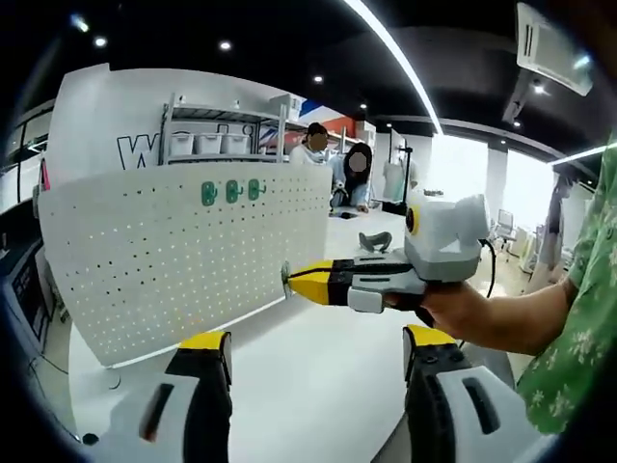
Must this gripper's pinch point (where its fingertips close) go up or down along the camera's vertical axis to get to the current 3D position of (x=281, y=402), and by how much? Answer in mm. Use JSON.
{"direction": "down", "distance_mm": 239}

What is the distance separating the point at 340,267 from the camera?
7.90 inches

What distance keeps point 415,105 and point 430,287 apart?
16.539ft

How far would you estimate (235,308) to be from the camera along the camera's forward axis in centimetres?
44.4

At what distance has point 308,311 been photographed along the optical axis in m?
0.529

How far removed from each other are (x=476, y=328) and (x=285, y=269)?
0.214 meters

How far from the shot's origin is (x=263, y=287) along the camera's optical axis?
0.499 metres

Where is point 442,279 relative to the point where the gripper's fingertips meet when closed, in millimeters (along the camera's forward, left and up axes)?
(17, -108, 15)

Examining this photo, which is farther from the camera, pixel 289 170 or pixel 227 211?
pixel 289 170

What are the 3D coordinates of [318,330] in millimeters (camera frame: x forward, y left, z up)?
(461, -12, -229)

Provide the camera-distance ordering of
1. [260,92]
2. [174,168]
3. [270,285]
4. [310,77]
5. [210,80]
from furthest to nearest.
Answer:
[310,77] > [260,92] > [210,80] > [270,285] > [174,168]

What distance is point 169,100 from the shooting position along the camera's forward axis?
163.0 centimetres

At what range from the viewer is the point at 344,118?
169.66 inches

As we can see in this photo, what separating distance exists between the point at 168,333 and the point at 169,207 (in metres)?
0.261

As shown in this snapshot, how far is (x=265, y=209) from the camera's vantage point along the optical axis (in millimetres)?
442

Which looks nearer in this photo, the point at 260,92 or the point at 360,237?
the point at 360,237

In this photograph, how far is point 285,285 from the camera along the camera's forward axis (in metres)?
0.207

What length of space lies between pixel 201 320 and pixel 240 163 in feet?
1.134

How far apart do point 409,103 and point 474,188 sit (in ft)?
8.772

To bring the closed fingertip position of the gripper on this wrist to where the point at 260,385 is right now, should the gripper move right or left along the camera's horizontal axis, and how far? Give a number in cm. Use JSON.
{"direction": "left", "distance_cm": 9.6}

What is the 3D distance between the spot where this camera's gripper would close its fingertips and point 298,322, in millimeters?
395

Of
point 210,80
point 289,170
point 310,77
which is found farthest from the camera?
point 310,77

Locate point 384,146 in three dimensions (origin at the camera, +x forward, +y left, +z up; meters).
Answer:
(4.959, -1.930, 2.466)

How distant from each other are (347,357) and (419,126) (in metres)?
5.936

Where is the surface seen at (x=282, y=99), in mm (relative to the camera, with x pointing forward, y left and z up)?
(2490, 451, 2005)

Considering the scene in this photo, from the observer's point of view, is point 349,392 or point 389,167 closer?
point 349,392

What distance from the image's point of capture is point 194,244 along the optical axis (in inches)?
13.07
